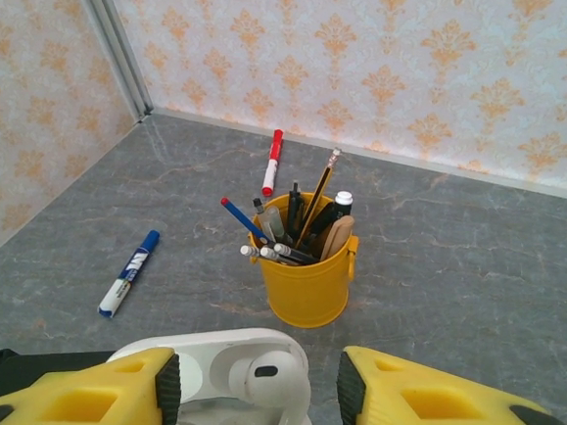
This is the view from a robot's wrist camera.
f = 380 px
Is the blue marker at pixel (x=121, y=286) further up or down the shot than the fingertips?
up

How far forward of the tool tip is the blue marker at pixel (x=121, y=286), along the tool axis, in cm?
31.6 centimeters

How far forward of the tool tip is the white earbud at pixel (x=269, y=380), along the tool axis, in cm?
0.9 centimeters

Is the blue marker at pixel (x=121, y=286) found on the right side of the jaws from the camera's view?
no

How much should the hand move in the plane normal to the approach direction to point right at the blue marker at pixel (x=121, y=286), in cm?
16.7 centimeters left and 20.5 centimeters down

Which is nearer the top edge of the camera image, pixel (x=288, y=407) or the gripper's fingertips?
the gripper's fingertips

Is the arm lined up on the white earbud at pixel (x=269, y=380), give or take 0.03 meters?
yes

